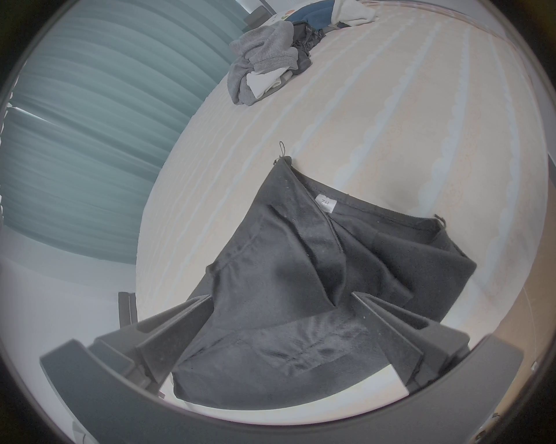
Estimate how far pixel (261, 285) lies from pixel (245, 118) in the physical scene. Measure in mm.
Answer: Around 342 mm
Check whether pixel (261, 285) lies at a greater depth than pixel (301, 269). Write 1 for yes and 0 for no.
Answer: 1
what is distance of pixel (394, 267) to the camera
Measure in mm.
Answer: Around 85 mm
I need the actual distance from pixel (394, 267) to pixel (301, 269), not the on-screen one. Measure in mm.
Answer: Around 72 mm
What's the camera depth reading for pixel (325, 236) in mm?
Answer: Around 124 mm
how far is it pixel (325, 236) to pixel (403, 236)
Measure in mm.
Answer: Around 62 mm
